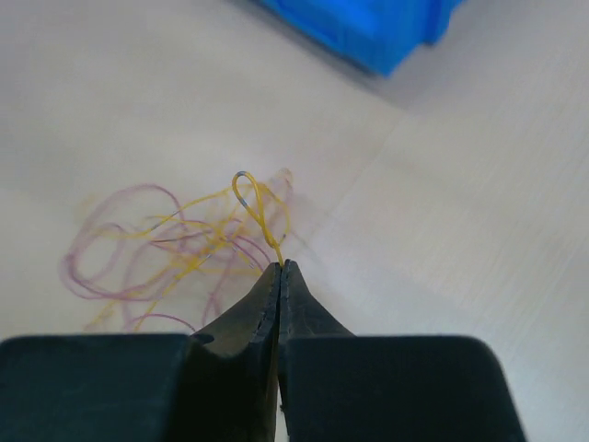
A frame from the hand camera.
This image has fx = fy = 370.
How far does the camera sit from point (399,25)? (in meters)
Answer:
Roughly 0.231 m
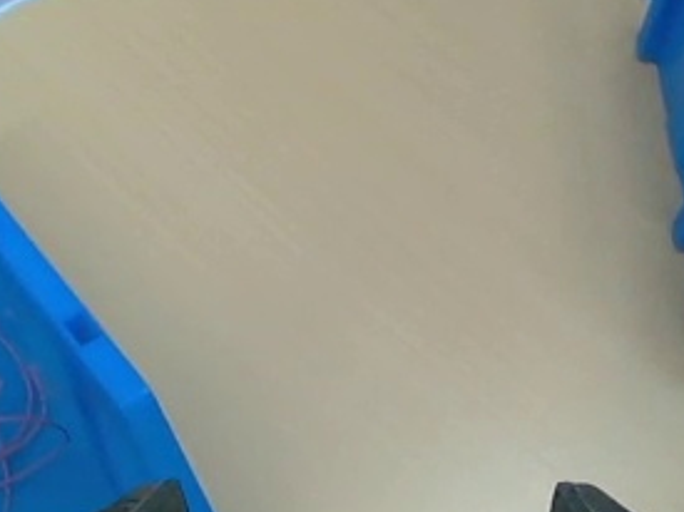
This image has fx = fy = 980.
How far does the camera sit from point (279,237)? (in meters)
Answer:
Roughly 0.466 m
